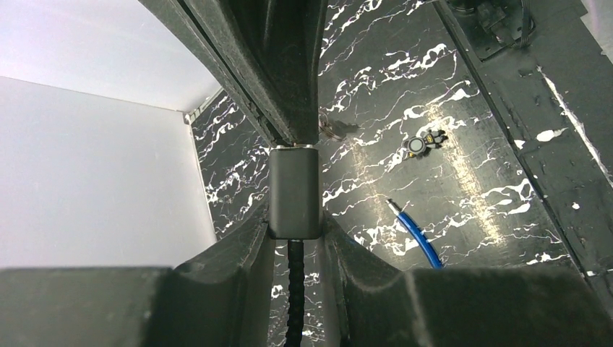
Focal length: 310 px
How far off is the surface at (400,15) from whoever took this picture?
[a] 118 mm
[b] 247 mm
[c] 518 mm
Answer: [c] 518 mm
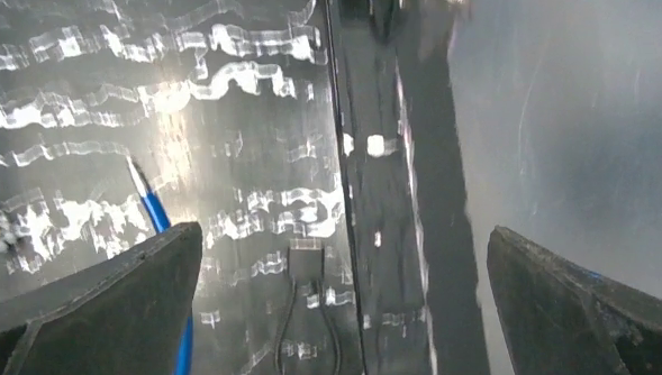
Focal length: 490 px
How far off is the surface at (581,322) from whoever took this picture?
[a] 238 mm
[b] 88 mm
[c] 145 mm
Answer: [b] 88 mm
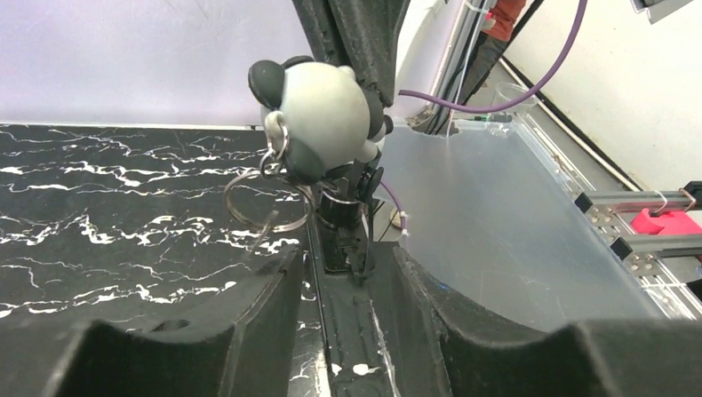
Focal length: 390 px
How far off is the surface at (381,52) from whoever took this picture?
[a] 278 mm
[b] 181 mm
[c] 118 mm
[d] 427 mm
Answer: [c] 118 mm
